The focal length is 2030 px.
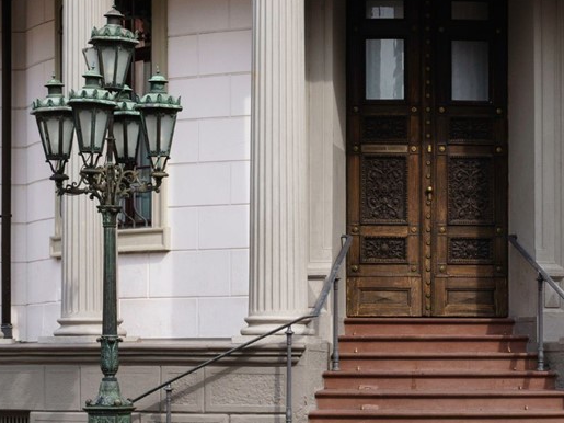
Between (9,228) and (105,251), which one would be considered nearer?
(105,251)

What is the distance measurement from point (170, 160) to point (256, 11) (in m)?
2.42

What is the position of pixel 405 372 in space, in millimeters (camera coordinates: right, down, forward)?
(1123, 1454, 18481)

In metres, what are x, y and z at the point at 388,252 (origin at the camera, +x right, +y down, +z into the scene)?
(1.04, 0.40, 19.98)

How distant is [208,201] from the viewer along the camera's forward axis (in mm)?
19628

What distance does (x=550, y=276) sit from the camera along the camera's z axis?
62.6 feet

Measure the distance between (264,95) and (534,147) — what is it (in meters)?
3.01

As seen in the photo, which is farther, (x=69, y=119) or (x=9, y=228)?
(x=9, y=228)

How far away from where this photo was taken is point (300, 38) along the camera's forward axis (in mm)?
18159

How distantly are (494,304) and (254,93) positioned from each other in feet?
11.6

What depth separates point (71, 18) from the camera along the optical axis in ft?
62.0

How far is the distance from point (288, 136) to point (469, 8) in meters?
3.06

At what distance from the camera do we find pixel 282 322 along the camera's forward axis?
58.7 feet

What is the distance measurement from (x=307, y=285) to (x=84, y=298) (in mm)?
2052

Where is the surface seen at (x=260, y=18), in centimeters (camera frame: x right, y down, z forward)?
(-20, -173, 1812)

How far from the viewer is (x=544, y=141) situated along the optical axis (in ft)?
63.9

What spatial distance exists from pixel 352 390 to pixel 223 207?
7.83 feet

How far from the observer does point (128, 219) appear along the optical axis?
2032 cm

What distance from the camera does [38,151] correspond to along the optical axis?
21.2 m

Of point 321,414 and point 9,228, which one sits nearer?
point 321,414

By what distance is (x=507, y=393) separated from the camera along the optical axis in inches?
710
